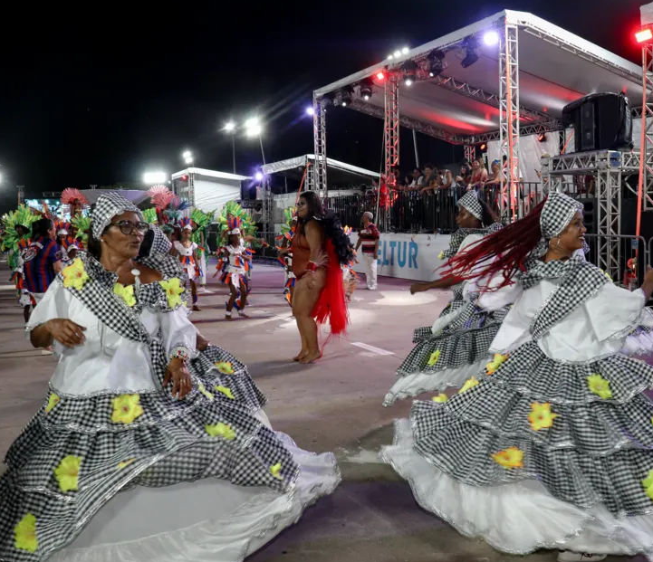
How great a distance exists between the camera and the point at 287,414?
5.76 meters

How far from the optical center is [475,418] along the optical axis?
339cm

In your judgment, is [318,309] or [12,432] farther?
[318,309]

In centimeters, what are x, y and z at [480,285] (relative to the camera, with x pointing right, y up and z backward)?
(113, -3, -517)

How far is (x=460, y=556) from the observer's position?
3.29m

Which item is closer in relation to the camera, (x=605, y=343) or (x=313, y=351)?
(x=605, y=343)

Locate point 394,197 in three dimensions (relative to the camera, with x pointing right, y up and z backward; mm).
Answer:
(1913, 2342, -19895)

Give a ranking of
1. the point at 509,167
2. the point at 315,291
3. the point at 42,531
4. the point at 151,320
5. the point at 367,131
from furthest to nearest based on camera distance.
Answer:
1. the point at 367,131
2. the point at 509,167
3. the point at 315,291
4. the point at 151,320
5. the point at 42,531

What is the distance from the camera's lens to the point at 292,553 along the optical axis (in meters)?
3.38

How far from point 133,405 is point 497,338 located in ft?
6.10

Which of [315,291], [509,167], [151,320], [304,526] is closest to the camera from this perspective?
[151,320]

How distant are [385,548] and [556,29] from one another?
45.3 feet

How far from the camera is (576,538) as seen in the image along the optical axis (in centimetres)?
303

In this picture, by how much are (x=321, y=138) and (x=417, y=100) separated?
10.6 ft

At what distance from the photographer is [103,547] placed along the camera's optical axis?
2713 mm

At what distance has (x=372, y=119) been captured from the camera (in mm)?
33213

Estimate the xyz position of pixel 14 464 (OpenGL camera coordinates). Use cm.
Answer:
(-128, -75, -292)

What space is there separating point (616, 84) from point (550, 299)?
54.3ft

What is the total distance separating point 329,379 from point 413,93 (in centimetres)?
1630

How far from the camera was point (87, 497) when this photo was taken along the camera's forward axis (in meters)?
2.65

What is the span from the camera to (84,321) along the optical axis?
9.75 ft

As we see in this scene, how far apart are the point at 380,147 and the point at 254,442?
3076 centimetres

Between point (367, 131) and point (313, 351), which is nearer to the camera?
point (313, 351)
